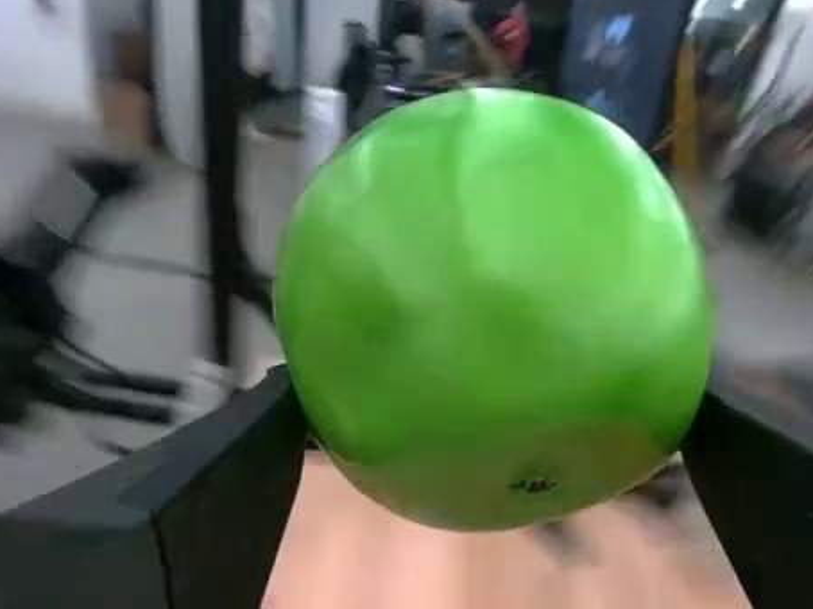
What's the z-distance of the fruit at pixel (x=323, y=394) from the camera?
Options: 6 centimetres | 9 centimetres | 13 centimetres | 4 centimetres
9 centimetres
In image terms, is the fruit at pixel (x=323, y=394) left of the end effector?
Options: No | Yes
Yes
